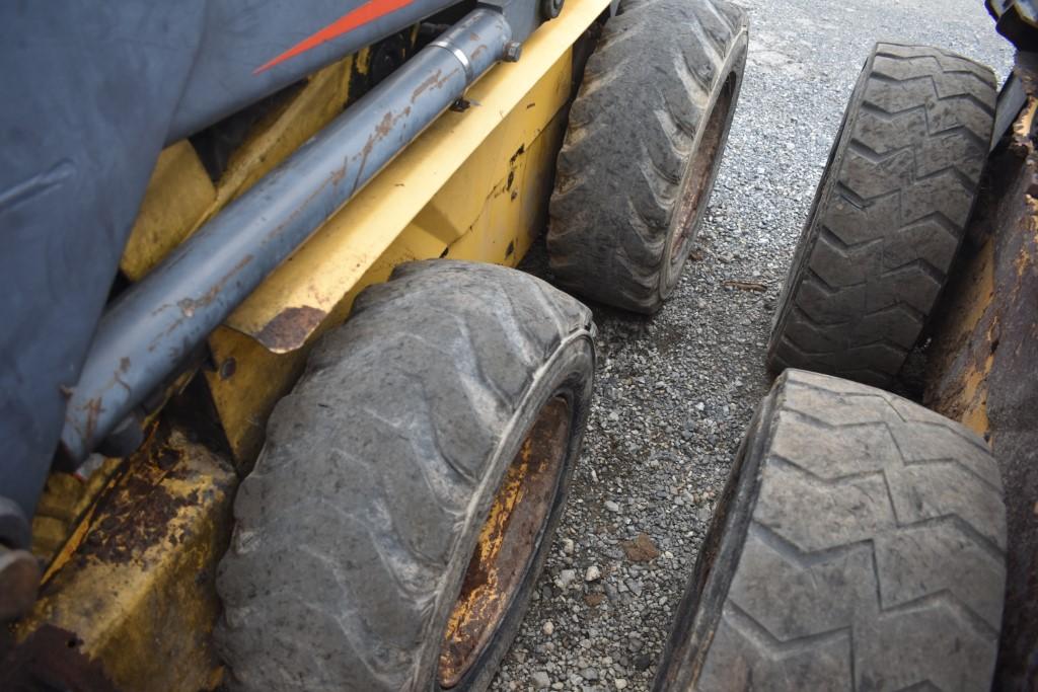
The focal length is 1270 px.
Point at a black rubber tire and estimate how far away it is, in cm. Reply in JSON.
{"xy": [887, 215], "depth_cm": 217.9}
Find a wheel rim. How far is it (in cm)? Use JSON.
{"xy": [699, 176], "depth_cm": 282.9}
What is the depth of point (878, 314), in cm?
223.1
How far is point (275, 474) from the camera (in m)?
1.499
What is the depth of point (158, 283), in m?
1.400
